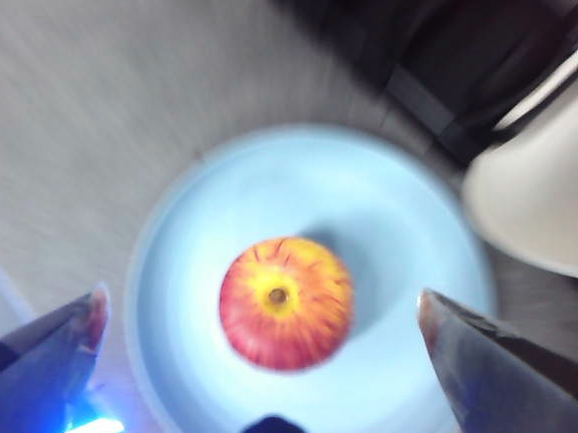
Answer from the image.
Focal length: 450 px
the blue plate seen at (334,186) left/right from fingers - Right: 1.6 inches
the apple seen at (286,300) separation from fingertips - 3.0 inches
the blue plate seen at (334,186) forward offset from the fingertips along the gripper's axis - 5.7 inches
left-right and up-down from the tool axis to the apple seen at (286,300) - Right: 0.4 inches, down: 1.6 inches
